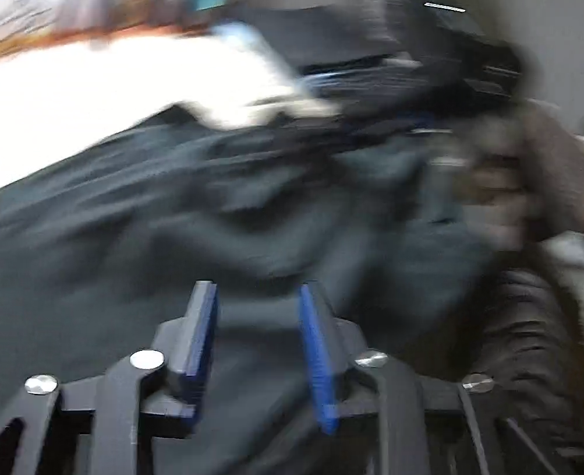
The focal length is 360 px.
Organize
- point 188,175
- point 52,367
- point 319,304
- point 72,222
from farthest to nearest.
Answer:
point 188,175 > point 72,222 > point 52,367 > point 319,304

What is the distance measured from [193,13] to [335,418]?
0.649 metres

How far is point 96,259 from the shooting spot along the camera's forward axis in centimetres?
19.9

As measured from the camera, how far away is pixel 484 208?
204 millimetres

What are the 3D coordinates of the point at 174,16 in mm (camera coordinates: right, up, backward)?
(-193, 369, -496)

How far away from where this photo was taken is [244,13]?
0.488m

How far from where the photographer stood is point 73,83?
1.035 feet

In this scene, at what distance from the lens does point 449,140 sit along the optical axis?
0.202 metres

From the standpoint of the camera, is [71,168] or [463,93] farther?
[71,168]

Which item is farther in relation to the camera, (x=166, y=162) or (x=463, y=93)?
(x=166, y=162)

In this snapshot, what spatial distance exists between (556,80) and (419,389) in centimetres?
166.7

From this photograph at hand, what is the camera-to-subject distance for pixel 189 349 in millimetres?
80

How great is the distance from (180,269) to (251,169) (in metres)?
0.102

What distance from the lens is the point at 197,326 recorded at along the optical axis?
0.090 m

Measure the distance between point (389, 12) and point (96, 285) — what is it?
25.5 centimetres

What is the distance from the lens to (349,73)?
49.0cm

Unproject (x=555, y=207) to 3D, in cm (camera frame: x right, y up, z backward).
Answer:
(17.3, 1.3, -18.8)

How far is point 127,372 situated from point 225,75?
0.440 metres

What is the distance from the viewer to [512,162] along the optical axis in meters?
0.191

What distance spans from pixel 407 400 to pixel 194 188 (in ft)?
0.725

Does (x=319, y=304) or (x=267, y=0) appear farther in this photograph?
(x=267, y=0)

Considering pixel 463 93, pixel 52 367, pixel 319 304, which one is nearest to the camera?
pixel 319 304

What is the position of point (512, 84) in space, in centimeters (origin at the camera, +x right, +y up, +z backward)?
(12.8, 8.1, -16.2)
